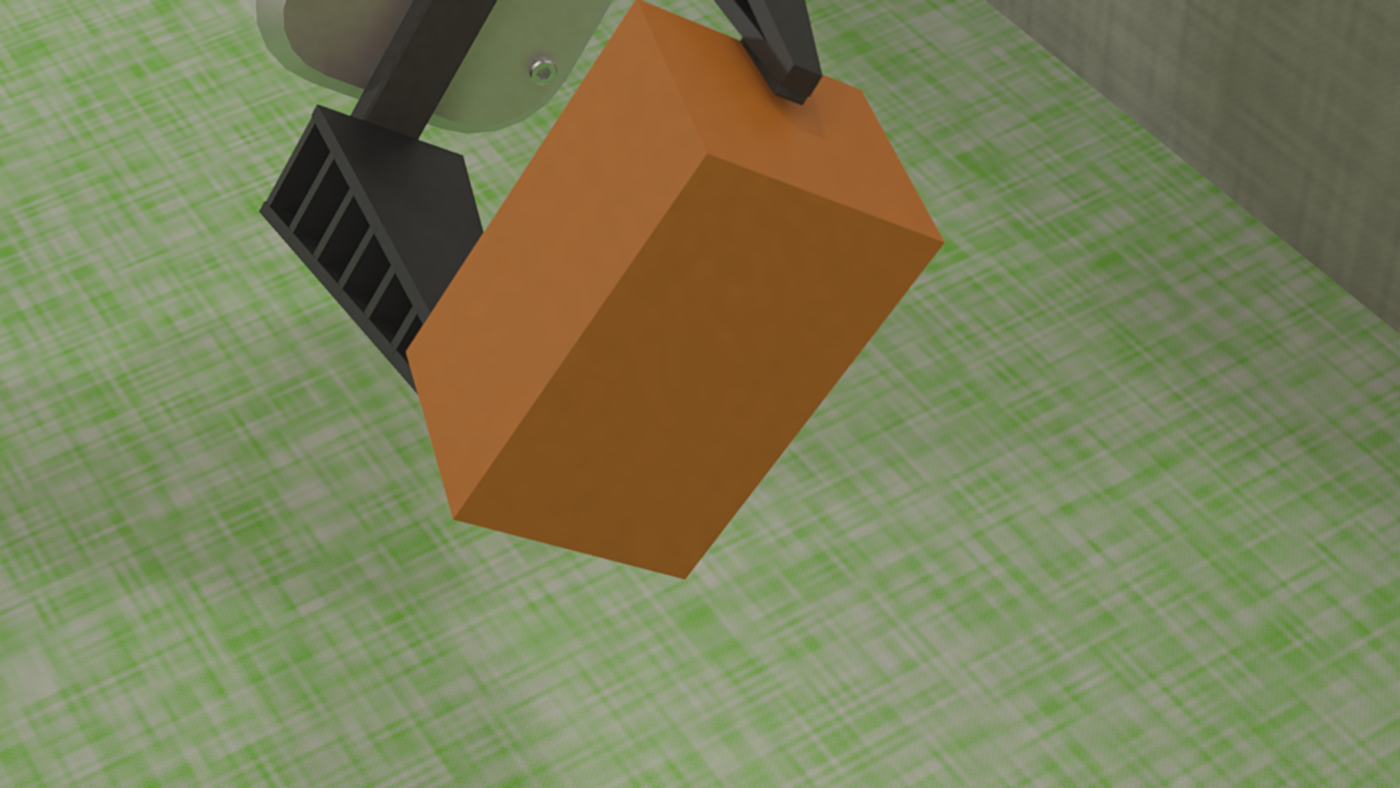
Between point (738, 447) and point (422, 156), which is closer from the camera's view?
point (738, 447)

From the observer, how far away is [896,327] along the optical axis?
62.4cm

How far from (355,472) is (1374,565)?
240 mm

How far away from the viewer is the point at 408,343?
15.03 inches

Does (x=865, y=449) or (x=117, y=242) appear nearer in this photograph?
(x=865, y=449)

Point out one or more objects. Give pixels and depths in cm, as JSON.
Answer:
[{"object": "block", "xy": [664, 299], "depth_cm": 31.2}]

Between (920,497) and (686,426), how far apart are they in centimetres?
26.1

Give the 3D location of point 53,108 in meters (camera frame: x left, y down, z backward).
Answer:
(0.184, -0.081, -0.701)

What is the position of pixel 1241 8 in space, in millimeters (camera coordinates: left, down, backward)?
(-136, -97, -620)

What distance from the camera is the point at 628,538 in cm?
33.9

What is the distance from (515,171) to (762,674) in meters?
0.19

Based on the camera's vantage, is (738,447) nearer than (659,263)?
No

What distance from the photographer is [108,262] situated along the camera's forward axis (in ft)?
2.14

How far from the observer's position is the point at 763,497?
1.916ft

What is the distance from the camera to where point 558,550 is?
574 mm

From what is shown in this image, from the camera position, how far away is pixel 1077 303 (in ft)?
2.06

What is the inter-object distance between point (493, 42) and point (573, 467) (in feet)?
0.40

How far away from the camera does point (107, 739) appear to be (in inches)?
21.21
